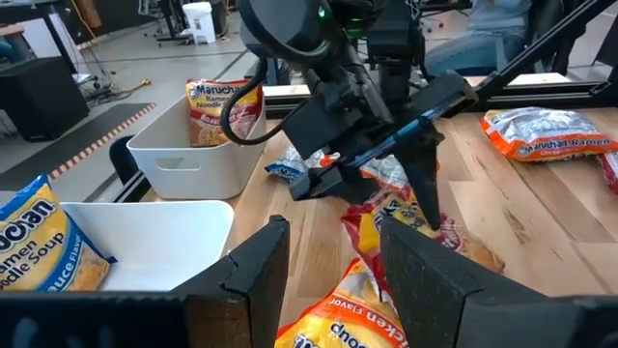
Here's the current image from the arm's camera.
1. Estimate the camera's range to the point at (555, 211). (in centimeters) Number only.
33.7
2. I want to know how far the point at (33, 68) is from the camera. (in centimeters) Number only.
254.1
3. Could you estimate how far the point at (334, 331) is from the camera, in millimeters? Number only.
209
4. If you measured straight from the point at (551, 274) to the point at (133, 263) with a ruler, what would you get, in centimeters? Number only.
39.9
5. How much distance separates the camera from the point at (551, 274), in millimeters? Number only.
276
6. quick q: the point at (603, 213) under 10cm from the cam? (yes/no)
no
